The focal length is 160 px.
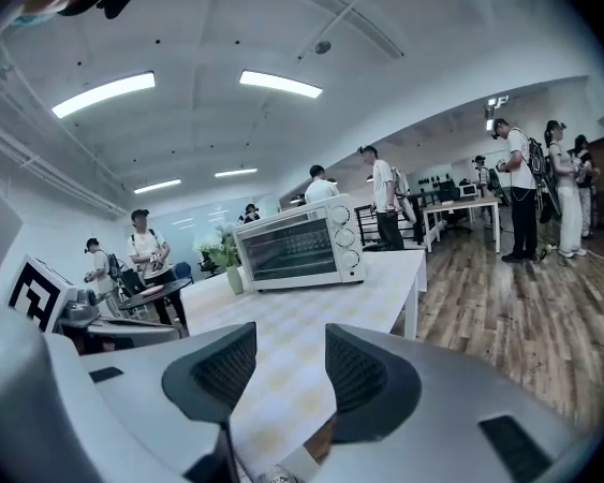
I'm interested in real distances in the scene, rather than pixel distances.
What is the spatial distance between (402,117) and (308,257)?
381.0 cm

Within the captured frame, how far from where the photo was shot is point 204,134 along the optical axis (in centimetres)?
352.7

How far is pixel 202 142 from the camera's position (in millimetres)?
3774

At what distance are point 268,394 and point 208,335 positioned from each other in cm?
22.3

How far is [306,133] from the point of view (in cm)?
437.8

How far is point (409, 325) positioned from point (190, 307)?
3.839 feet

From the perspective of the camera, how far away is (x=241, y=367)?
7.4cm

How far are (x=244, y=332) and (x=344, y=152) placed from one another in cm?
455.5

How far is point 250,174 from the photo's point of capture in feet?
18.911

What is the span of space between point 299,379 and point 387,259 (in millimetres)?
606

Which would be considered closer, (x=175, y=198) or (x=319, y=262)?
(x=319, y=262)

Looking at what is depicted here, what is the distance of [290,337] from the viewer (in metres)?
0.331

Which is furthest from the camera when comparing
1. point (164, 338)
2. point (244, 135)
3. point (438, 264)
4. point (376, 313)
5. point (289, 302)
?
point (244, 135)

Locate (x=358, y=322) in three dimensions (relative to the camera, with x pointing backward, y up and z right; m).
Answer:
(-0.331, -0.179, 0.128)

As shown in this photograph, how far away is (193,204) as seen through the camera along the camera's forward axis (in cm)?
463.2

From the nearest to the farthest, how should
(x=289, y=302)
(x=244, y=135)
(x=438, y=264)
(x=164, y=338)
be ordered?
(x=164, y=338) → (x=289, y=302) → (x=438, y=264) → (x=244, y=135)

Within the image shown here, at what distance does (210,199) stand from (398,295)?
5.897 m

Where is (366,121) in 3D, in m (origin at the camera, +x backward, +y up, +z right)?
(-3.108, 2.696, 1.495)

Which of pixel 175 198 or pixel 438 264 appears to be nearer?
pixel 438 264

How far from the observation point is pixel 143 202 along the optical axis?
372.5 cm

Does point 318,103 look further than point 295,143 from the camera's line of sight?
No

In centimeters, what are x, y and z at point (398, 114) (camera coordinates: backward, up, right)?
(-257.8, 256.5, 200.0)

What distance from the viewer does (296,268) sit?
1.903ft
